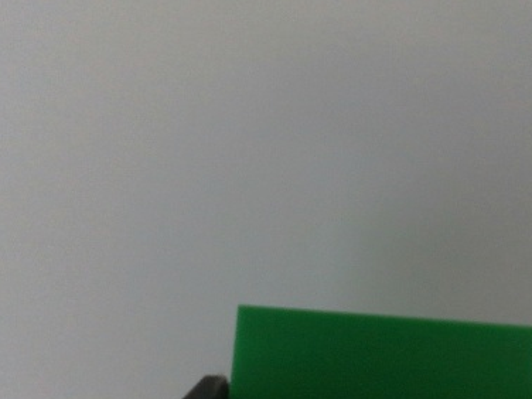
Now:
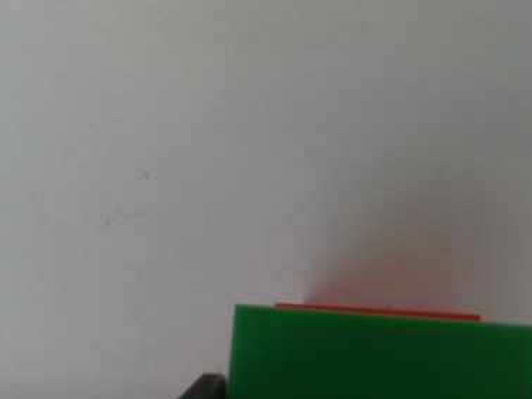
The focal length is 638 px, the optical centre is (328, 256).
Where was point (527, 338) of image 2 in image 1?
on the gripper
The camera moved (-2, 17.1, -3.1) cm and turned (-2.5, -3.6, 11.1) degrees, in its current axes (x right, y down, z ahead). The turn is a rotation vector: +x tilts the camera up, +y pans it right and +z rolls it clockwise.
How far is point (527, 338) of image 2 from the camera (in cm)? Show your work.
Same point in image 1: it moves with the camera, so can't triangulate
Estimated depth ≈ 10.6 cm
